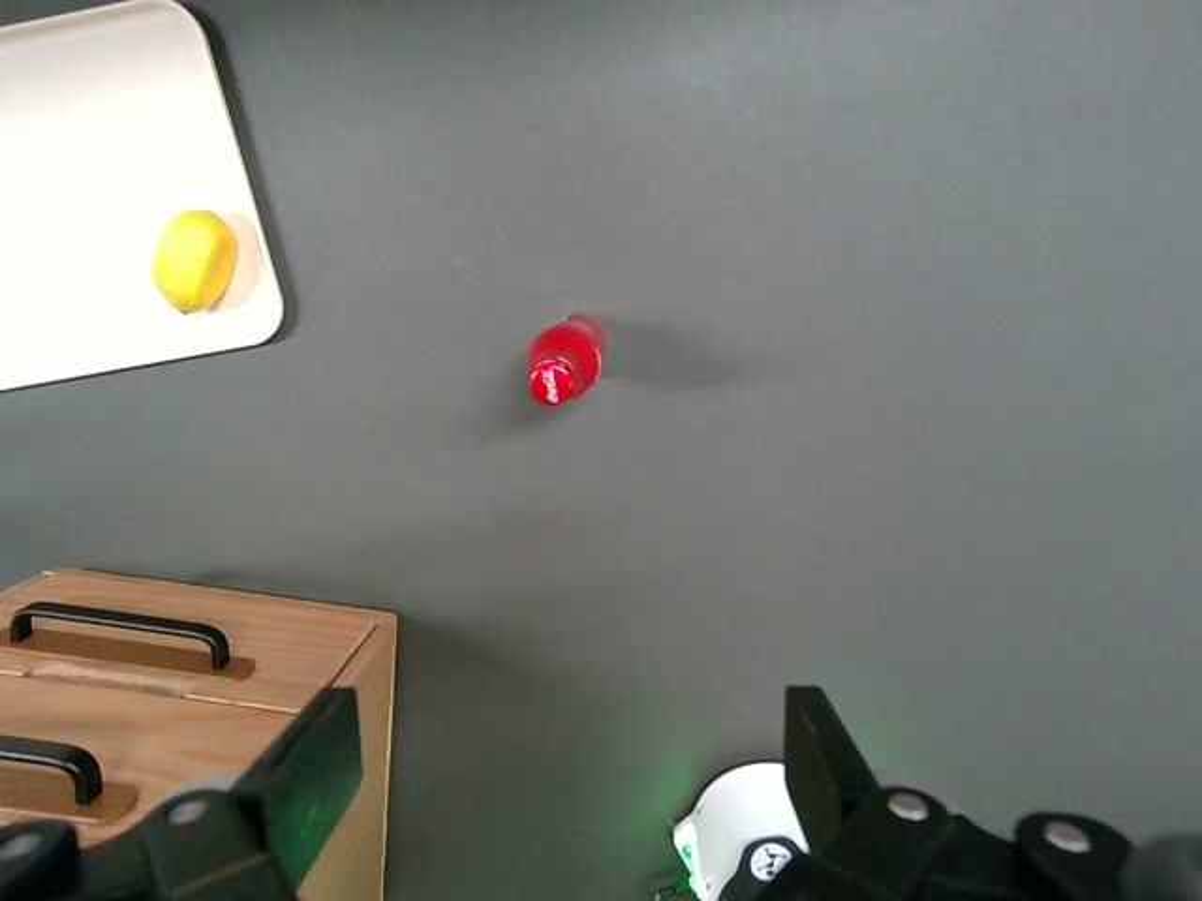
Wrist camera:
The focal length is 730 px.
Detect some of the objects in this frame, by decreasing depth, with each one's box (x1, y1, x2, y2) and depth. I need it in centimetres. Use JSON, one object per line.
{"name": "white tray", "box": [0, 0, 284, 390], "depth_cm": 56.0}
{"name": "yellow lemon", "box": [152, 210, 237, 313], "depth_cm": 55.0}
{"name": "wooden drawer cabinet", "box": [0, 571, 396, 901], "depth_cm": 50.7}
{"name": "red bottle", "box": [528, 313, 607, 405], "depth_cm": 45.9}

